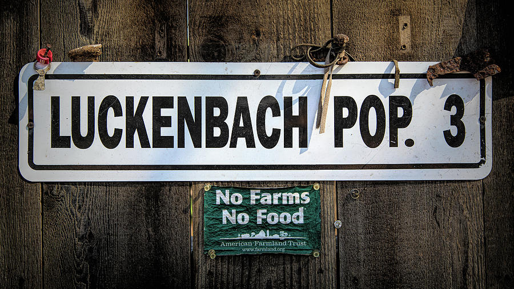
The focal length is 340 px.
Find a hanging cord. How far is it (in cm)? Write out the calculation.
Location: (328, 66)
Edges: (319, 132), (328, 40)
Span in the image = √((328 - 319)² + (132 - 40)²) = 92 px
Physical span ≈ 12.0 cm
Depth = focal length · physical span / span in the image = 340 · 12.0 / 92 = 44.3 cm
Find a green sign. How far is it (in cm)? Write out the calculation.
Location: (261, 220)
Edges: (203, 220), (320, 219)
Span in the image = √((320 - 203)² + (220 - 219)²) = 117 px
Physical span ≈ 15.2 cm
Depth = focal length · physical span / span in the image = 340 · 15.2 / 117 = 44.2 cm
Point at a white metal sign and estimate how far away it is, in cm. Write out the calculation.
Location: (252, 124)
Edges: (19, 117), (488, 124)
Span in the image = √((488 - 19)² + (124 - 117)²) = 469 px
Physical span ≈ 60.9 cm
Depth = focal length · physical span / span in the image = 340 · 60.9 / 469 = 44.1 cm
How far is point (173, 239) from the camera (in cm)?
44.5
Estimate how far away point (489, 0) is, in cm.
45.2
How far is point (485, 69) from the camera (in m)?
0.438
